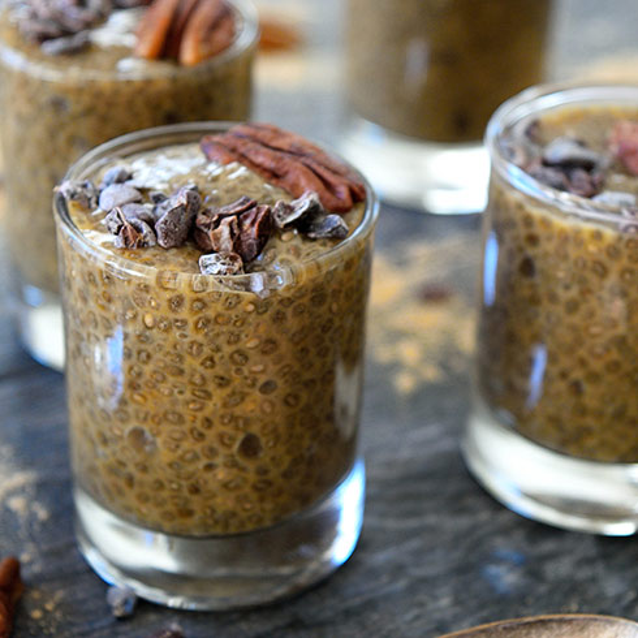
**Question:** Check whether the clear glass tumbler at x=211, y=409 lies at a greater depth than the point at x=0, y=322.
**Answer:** nope

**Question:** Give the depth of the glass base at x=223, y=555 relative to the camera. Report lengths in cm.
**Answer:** 31.8

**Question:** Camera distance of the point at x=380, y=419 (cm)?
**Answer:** 36.9

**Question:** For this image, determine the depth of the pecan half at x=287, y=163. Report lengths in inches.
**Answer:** 12.3

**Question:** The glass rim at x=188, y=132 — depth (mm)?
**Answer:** 331

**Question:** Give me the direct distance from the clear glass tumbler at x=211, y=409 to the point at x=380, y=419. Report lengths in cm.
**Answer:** 7.3

